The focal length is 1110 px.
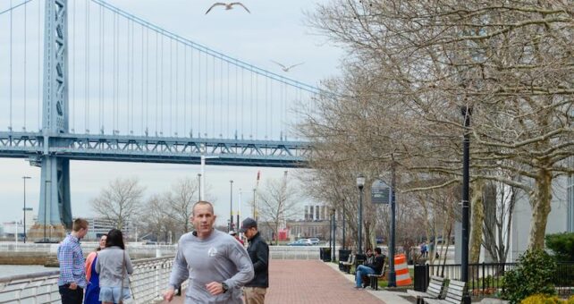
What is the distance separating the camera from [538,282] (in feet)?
58.7

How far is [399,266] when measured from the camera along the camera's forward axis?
3200 centimetres

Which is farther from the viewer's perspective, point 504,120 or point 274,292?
point 274,292

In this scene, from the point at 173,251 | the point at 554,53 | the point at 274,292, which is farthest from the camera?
the point at 173,251

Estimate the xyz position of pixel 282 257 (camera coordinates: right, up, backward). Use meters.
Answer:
(-0.25, -6.49, -68.69)

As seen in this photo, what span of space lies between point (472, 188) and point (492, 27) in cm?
1818

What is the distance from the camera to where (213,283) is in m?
8.98

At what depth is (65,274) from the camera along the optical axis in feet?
48.1

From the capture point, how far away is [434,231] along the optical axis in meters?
47.6

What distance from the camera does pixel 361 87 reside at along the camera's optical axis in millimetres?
23688

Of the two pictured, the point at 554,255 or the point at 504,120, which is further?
the point at 554,255

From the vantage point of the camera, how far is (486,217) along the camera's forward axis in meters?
37.5

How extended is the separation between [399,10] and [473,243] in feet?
59.3

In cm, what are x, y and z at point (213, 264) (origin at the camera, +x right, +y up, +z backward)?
(-60, -92, -908)

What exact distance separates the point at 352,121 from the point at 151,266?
6.03 metres

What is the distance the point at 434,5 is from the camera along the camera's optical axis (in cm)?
1459

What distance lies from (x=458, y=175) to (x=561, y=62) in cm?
1343

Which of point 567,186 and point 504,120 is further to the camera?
point 567,186

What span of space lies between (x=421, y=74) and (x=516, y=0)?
15.4 ft

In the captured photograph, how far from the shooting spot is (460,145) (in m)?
22.5

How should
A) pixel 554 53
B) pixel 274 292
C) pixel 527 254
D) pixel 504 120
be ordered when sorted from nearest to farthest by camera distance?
1. pixel 554 53
2. pixel 527 254
3. pixel 504 120
4. pixel 274 292

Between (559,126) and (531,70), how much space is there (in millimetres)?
6304

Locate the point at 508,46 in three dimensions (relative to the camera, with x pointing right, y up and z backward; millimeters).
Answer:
(2820, 1350, -14172)
